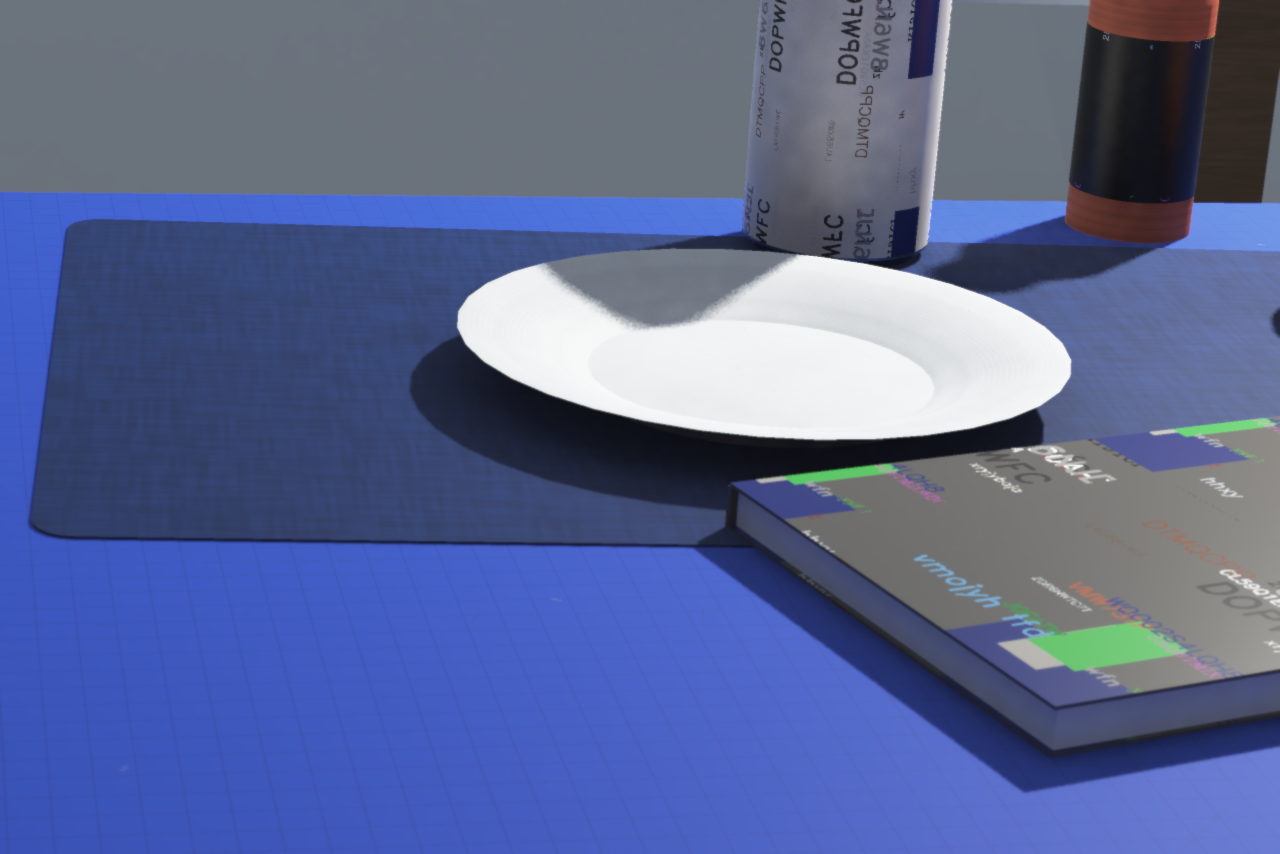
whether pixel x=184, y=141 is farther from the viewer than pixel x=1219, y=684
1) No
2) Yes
2)
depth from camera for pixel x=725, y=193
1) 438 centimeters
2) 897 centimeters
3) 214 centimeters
1)
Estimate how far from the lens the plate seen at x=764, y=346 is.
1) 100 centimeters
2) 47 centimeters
1)
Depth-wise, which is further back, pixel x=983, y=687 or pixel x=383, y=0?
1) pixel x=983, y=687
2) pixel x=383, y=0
2)
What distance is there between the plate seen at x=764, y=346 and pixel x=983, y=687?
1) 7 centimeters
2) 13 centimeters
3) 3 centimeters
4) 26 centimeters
4)
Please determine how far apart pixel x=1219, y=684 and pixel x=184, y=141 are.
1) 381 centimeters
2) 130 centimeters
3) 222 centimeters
1)
